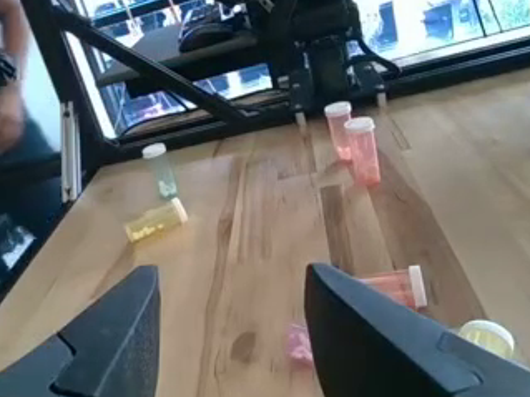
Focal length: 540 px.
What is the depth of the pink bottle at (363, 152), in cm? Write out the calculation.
Actual span ~ 6.5 cm
Opposite edges: (359, 119), (367, 185)
Apparent span = sqrt((367 - 359)**2 + (185 - 119)**2) = 66 px
Distance from the camera = focal length * actual span / apparent span = 540 * 6.5 / 66 = 53.2 cm
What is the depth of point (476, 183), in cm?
46.1
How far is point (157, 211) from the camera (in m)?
0.572
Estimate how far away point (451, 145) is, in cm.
53.7
